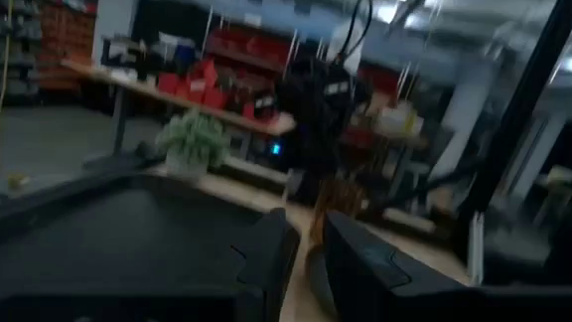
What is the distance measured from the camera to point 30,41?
397.3 cm

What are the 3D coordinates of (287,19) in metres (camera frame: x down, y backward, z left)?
(-2.070, -4.756, -0.021)

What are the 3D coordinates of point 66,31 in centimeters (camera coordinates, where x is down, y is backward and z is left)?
(-179.2, -439.9, 304.0)

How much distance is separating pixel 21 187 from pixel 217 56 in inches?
133.42

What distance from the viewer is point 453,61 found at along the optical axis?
4254 mm

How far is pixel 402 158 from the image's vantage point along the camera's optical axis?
93.92 inches

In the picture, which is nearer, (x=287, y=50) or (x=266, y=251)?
(x=266, y=251)

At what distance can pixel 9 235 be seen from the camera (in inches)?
14.80

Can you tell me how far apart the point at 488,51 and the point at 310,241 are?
15.366 feet

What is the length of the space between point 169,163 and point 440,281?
0.708 m

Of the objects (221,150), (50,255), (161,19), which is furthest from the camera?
(161,19)

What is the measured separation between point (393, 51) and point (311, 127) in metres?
4.229

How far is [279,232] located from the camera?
0.085 m

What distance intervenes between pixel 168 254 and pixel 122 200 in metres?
0.171

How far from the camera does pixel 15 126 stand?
3202mm

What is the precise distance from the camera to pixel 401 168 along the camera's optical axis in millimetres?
2393

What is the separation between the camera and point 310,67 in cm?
59.0

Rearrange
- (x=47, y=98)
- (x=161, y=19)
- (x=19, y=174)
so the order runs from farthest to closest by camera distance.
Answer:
(x=161, y=19), (x=47, y=98), (x=19, y=174)

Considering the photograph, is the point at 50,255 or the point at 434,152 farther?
the point at 434,152

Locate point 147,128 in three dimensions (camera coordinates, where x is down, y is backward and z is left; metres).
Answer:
(-0.432, -4.285, 1.859)

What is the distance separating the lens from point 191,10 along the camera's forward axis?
4947 mm

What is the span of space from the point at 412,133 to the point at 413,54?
2.471m
